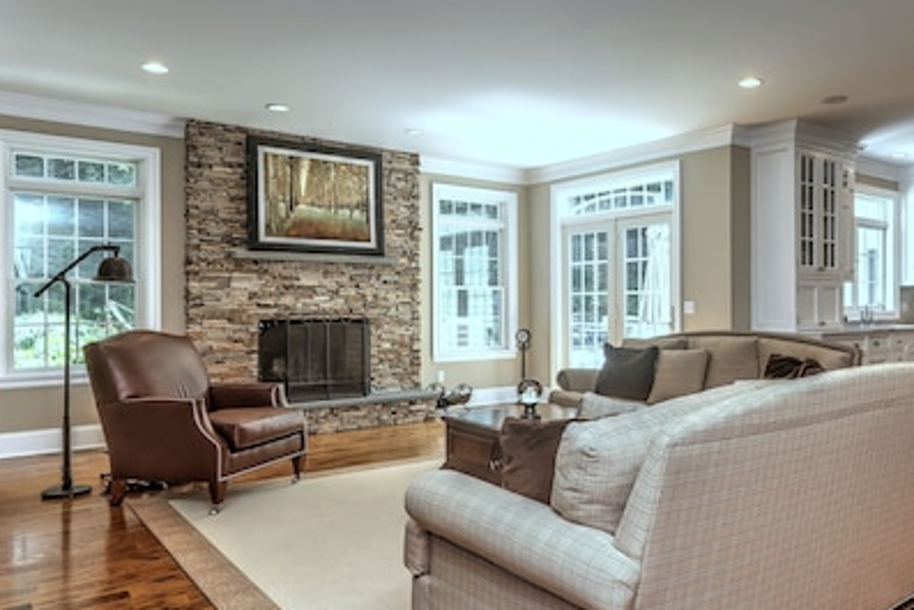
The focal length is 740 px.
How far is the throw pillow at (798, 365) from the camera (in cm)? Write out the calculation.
Opposite edges: (763, 369), (826, 369)
Real size ≈ 37.0 cm
Apparent size = 826 − 763 = 63 px
Distance = focal length × real size ÷ apparent size = 740 × 37.0 ÷ 63 = 434.6 cm
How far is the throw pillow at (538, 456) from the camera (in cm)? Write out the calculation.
Opposite edges: (534, 419), (535, 501)
Real size ≈ 21.5 cm
Apparent size = √((535 − 534)² + (501 − 419)²) = 82 px
Distance = focal length × real size ÷ apparent size = 740 × 21.5 ÷ 82 = 194.0 cm
